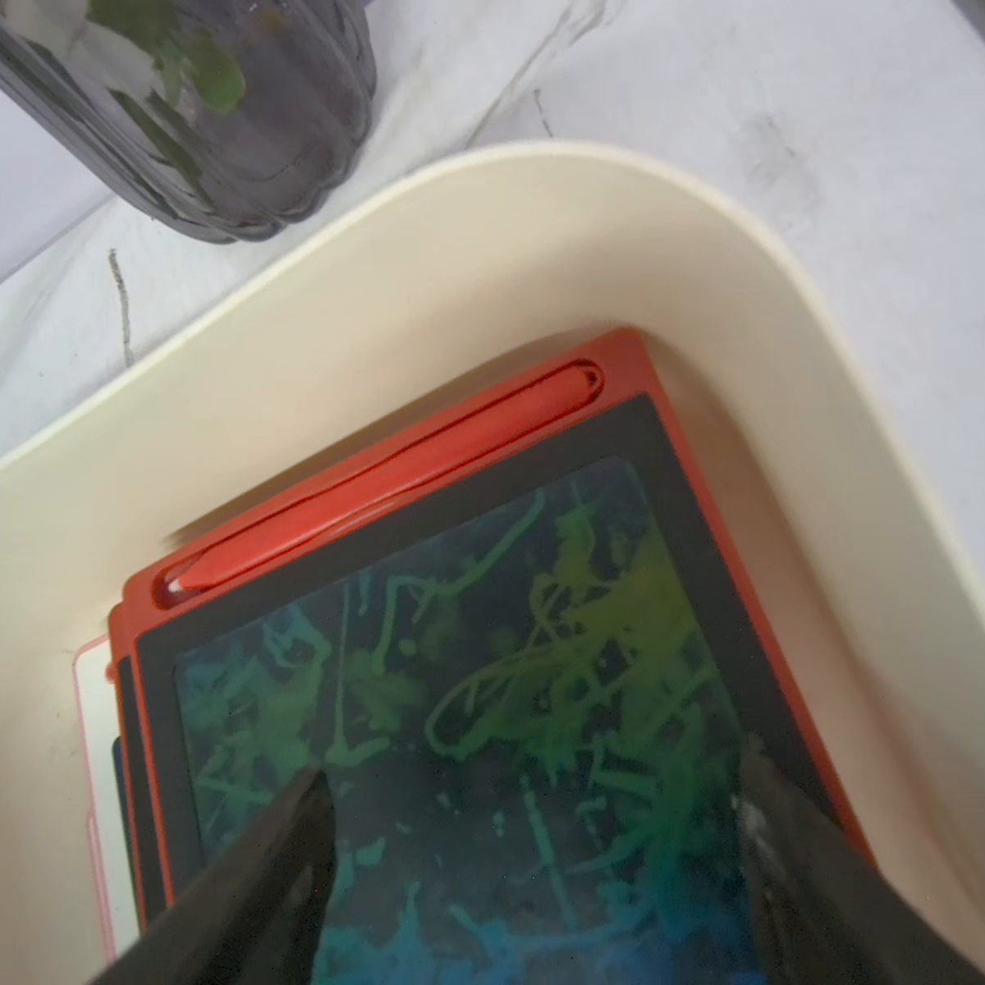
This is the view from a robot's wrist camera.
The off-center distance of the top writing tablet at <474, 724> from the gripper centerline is 0.012 m to the left.
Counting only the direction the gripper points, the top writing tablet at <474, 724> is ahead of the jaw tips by 0.020 m.
